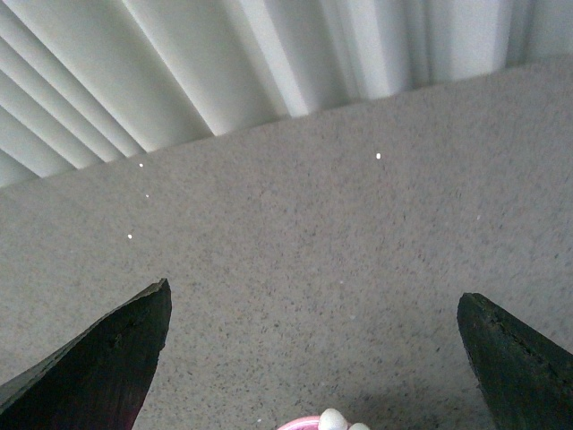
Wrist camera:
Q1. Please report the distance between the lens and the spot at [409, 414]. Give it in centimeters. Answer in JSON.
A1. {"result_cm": 25.7}

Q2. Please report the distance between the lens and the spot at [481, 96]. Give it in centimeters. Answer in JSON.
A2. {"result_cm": 41.8}

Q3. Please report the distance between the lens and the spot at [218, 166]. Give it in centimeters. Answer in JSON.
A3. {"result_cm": 52.5}

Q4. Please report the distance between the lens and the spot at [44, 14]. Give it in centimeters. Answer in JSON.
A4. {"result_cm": 41.9}

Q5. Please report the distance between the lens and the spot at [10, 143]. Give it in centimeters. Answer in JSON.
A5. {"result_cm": 64.9}

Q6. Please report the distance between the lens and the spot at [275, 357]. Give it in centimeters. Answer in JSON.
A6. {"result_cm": 31.9}

